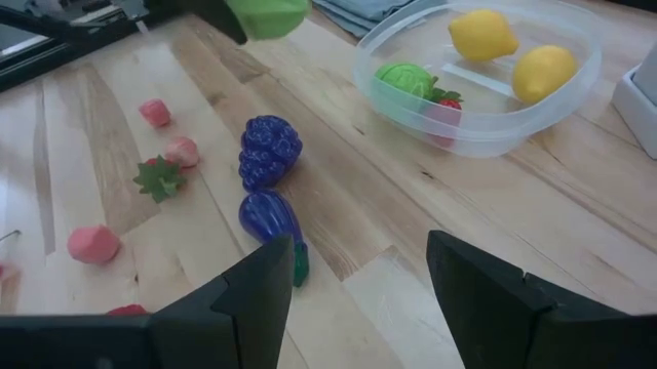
If the image is given a quarter turn counterclockwise, would the pink fruit at 94,242 end up above or below the purple toy eggplant at 268,218? Answer in JSON.
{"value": "below"}

If the purple toy eggplant at 268,218 and the pink fruit at 94,242 were packed into a tray keeping their left-to-right order from the photo, which end would the purple toy eggplant at 268,218 go in, left or right? Answer in JSON.
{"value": "right"}

